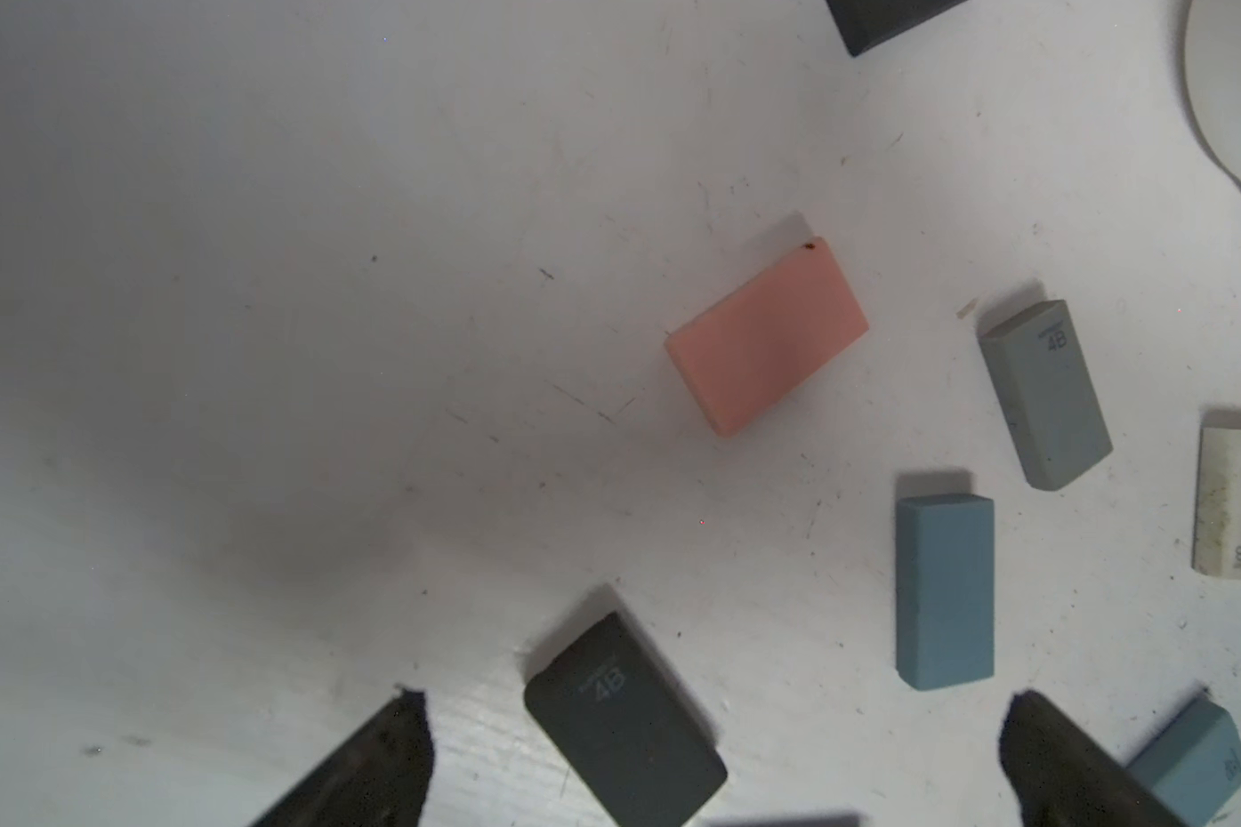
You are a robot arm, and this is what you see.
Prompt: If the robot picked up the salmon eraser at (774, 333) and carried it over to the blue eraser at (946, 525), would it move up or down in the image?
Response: Down

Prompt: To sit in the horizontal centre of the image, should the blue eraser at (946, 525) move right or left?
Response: Left

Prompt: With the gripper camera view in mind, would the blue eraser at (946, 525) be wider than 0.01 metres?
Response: Yes

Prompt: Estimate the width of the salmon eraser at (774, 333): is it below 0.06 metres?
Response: Yes

